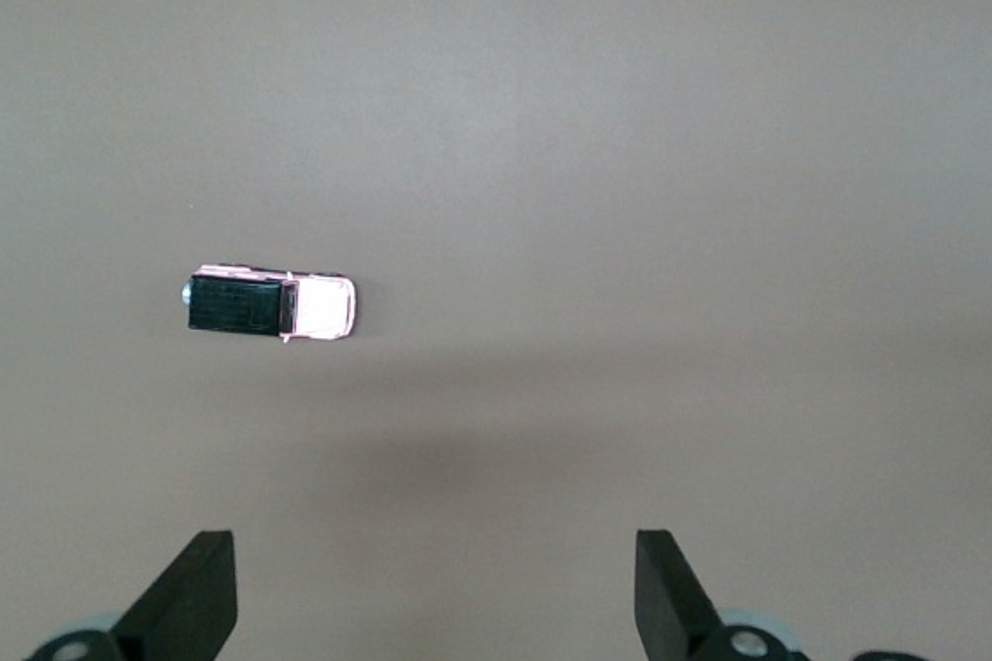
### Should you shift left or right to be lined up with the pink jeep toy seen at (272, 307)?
Left

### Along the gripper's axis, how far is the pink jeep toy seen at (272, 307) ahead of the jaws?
14.3 inches

